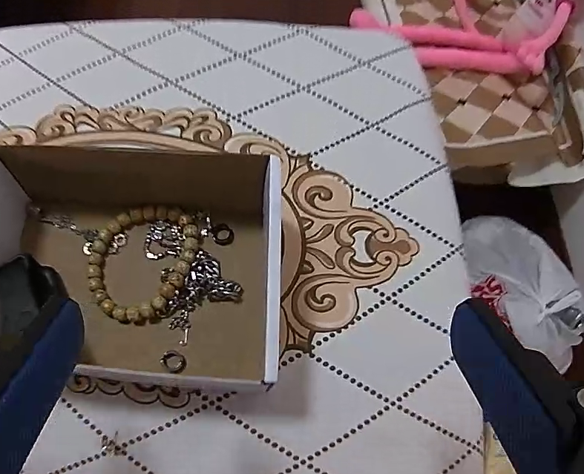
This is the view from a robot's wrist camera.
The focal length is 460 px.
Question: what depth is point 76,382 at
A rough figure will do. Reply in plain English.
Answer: I'd estimate 25 centimeters.

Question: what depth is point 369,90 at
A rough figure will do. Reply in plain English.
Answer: I'd estimate 36 centimeters.

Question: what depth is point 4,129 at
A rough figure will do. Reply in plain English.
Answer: I'd estimate 32 centimeters.

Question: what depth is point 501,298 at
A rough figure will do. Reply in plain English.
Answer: I'd estimate 58 centimeters.

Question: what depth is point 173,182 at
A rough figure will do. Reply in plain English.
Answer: I'd estimate 27 centimeters.

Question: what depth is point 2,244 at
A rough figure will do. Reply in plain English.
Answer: I'd estimate 25 centimeters.

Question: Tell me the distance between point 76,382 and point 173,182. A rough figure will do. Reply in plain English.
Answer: Around 14 centimeters, point to point.

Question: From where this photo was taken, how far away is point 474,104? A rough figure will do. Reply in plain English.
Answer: It's about 67 centimeters away.

